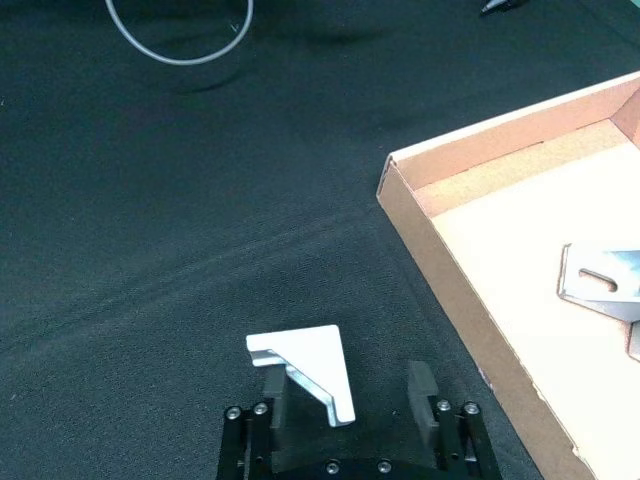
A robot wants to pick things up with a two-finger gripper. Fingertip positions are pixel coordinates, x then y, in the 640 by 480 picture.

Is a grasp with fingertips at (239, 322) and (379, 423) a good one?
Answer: Yes

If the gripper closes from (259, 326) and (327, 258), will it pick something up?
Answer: No

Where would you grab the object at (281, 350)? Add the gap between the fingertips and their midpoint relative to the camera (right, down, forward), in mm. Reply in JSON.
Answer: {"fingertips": [[224, 367], [372, 399]], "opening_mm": 70, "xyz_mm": [-10, 66, 182]}

